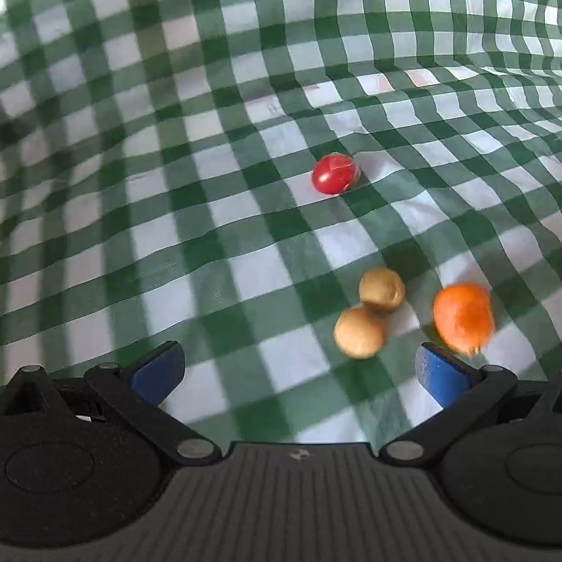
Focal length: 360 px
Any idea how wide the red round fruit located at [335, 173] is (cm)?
About 3 centimetres

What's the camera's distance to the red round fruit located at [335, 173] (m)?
About 0.24 metres

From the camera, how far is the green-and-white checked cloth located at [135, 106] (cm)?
About 30 centimetres

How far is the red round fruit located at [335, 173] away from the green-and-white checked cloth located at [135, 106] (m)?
About 0.22 metres

